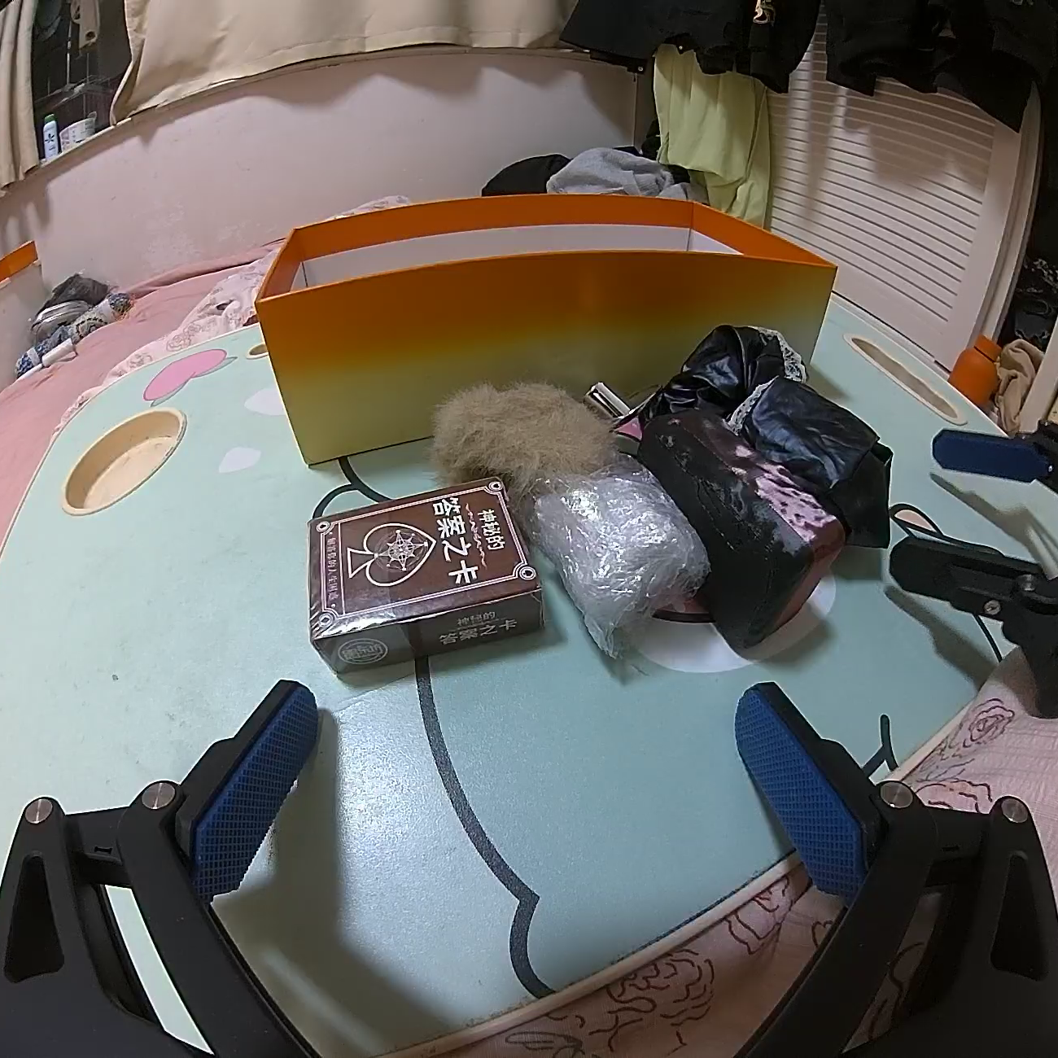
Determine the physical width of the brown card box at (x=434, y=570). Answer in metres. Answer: 0.054
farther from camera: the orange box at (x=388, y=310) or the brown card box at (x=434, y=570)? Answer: orange box
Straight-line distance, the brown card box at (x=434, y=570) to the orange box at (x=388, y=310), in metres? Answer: 0.084
